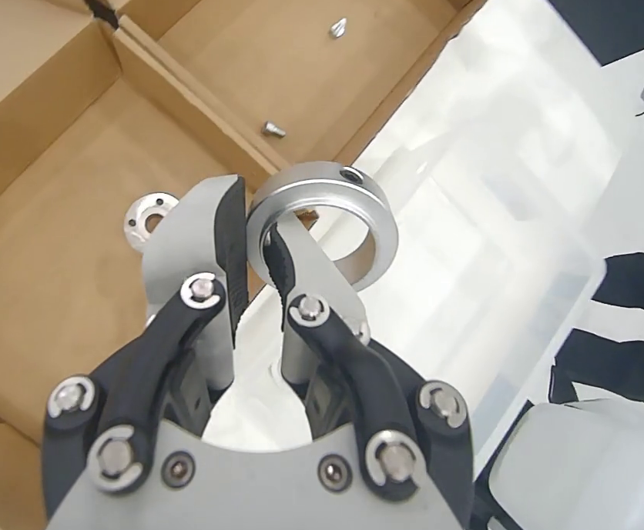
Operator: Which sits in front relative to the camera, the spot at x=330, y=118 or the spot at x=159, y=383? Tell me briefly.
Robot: Should be the spot at x=159, y=383.
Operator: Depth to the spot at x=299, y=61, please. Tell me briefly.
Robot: The depth is 347 mm.
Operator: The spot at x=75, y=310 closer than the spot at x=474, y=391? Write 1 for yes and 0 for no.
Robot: 1
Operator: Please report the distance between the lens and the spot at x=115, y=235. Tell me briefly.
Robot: 295 mm.
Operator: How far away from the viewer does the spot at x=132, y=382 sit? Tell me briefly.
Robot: Depth: 68 mm.
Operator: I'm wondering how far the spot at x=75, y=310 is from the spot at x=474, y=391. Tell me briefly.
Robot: Around 402 mm, point to point.
